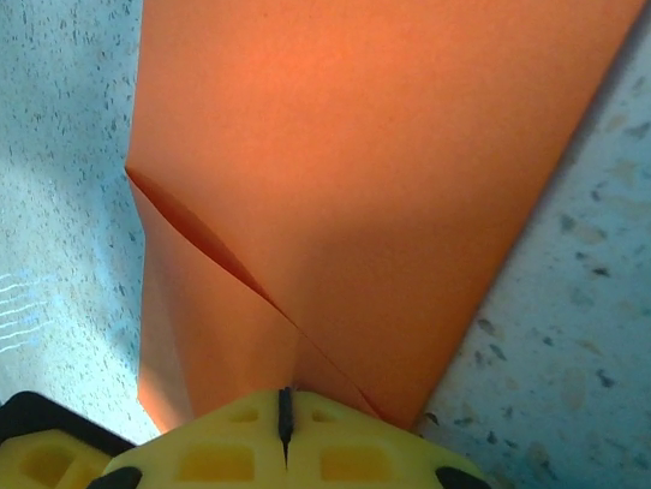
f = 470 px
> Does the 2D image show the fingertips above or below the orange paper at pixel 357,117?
below
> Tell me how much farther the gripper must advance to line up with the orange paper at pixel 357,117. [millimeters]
7
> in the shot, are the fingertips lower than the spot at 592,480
no
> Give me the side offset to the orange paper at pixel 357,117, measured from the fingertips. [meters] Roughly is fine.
0.01 to the right
